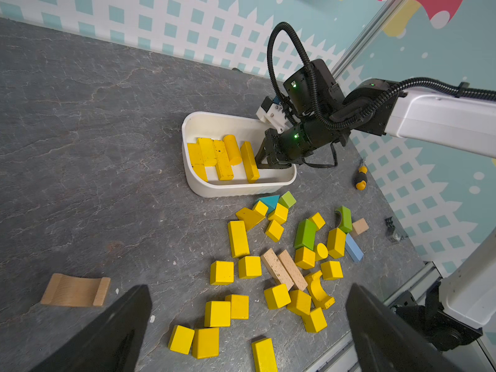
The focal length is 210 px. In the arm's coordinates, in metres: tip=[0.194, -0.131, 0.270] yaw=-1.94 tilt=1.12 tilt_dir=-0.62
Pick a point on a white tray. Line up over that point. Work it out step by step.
White tray: at (203, 124)
Going straight down, the gripper lands at: (162, 320)
Error right in the image ≈ 0.007 m
Error up in the image ≈ 0.316 m
Image right, in the arm's axes = (cos(yaw), sin(yaw)) = (cos(-1.94), sin(-1.94)) = (-0.361, -0.933)
Image up, in the arm's axes = (-sin(yaw), cos(yaw)) = (0.933, -0.361)
Move = error right × image right + error up × image up = 0.007 × (-0.361, -0.933) + 0.316 × (0.933, -0.361) = (0.292, -0.121) m
Target = tip + move = (0.194, -0.131) + (0.292, -0.121) = (0.486, -0.252) m
Length of the move = √(0.292² + (-0.121)²) = 0.316 m
Already lined up (within 0.02 m)? 0.316 ≥ 0.02, so no
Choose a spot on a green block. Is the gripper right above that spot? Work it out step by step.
Green block: at (307, 226)
Going straight down, the gripper lands at: (162, 320)
Error right in the image ≈ 0.263 m
Error up in the image ≈ 0.164 m
Image right, in the arm's axes = (cos(yaw), sin(yaw)) = (cos(-1.94), sin(-1.94)) = (-0.361, -0.933)
Image up, in the arm's axes = (-sin(yaw), cos(yaw)) = (0.933, -0.361)
Move = error right × image right + error up × image up = 0.263 × (-0.361, -0.933) + 0.164 × (0.933, -0.361) = (0.058, -0.305) m
Target = tip + move = (0.194, -0.131) + (0.058, -0.305) = (0.252, -0.436) m
Length of the move = √(0.058² + (-0.305)²) = 0.310 m
Lined up (within 0.02 m)? 0.310 ≥ 0.02, so no
